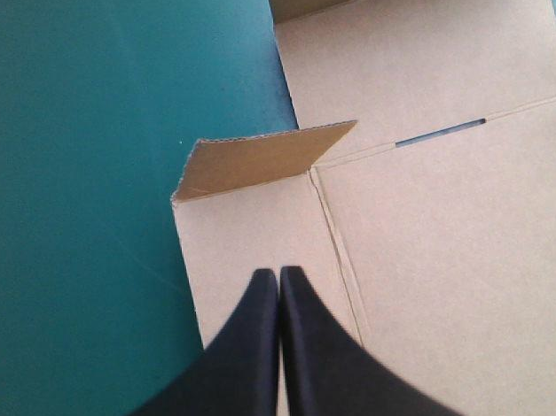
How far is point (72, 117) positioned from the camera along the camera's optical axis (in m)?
0.331

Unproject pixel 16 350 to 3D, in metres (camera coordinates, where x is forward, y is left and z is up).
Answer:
(0.333, 0.194, -0.106)

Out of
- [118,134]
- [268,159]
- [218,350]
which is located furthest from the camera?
[118,134]

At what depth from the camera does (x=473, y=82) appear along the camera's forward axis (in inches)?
11.56

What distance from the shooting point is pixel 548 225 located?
287 millimetres

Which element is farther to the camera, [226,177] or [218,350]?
[226,177]

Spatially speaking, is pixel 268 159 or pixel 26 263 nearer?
pixel 268 159

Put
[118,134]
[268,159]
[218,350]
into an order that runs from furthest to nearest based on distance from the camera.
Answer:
[118,134]
[268,159]
[218,350]

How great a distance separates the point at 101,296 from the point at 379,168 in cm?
22.0

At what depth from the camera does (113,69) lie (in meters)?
0.328

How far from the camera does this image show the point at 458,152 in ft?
0.965

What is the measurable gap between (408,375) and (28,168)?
311mm

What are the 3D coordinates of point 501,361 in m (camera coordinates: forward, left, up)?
(0.289, -0.142, -0.098)

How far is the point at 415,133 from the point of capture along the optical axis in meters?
0.298

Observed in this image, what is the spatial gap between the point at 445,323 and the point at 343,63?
189 millimetres

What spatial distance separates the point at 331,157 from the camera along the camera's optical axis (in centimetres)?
30.5

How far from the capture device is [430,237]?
29.6 centimetres

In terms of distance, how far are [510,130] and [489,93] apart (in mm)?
28

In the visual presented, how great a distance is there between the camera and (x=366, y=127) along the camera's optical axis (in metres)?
0.302

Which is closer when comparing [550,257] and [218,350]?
[218,350]

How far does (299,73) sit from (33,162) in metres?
0.213

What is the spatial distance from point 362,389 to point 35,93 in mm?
354

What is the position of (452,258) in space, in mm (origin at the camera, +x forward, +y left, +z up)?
(294, -115, -33)
